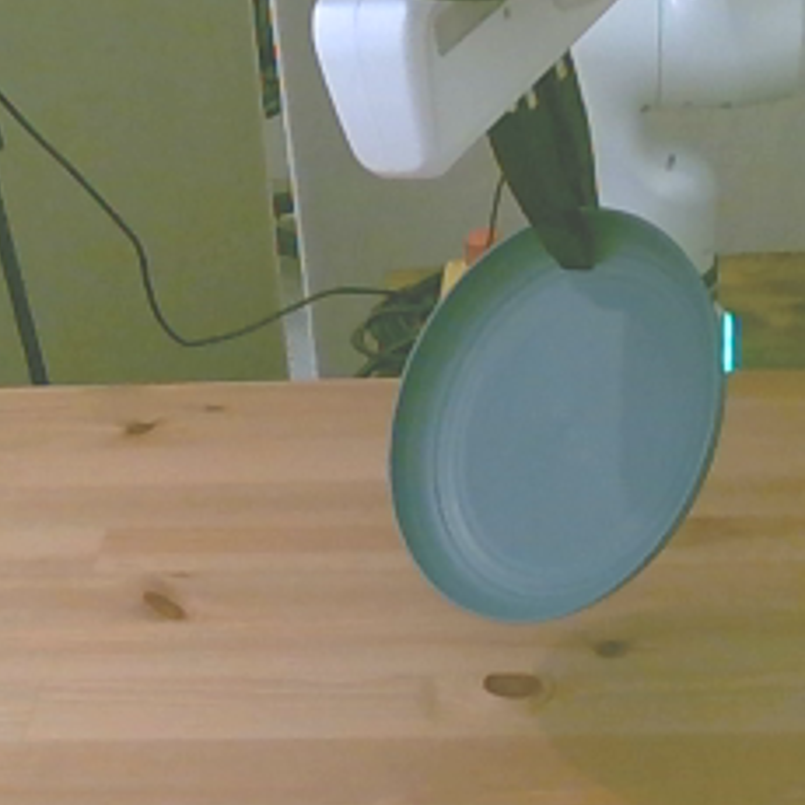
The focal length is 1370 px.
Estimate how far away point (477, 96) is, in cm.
55.7
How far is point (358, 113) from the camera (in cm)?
53.3
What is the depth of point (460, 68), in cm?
54.5
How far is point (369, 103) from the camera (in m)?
0.53
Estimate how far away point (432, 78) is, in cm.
53.2
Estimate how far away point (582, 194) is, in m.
0.64
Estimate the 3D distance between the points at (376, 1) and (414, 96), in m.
0.04
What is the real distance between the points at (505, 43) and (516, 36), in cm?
0.8
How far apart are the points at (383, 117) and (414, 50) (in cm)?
2.7
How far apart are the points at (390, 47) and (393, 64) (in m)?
0.007
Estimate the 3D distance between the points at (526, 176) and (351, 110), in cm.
11.5
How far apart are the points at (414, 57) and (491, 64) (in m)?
0.05
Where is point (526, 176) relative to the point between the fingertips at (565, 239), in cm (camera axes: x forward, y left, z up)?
-3.3, 2.0, 2.3
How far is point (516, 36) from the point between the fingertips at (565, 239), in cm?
11.2
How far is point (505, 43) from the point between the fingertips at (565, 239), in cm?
11.5
